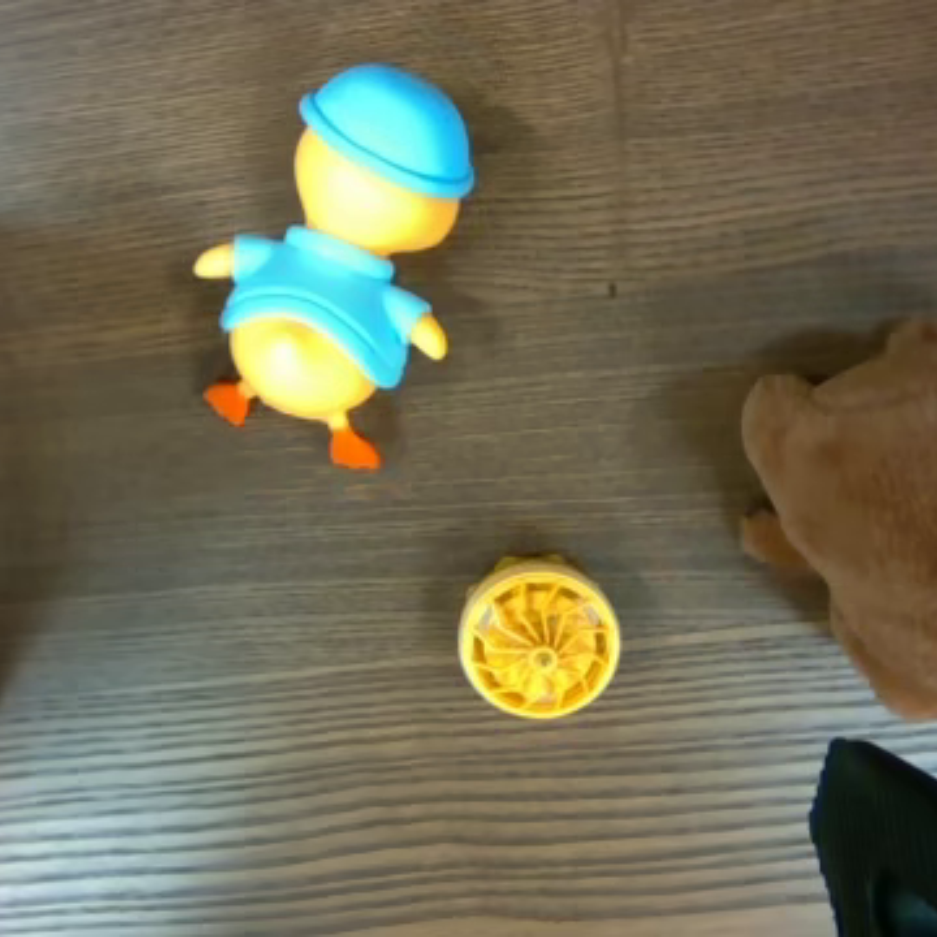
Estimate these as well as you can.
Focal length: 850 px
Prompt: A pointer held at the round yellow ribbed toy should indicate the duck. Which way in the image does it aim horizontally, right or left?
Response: Left.

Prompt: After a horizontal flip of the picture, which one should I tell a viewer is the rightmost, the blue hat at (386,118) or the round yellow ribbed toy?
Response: The blue hat.

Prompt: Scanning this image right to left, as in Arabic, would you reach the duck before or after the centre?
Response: After.

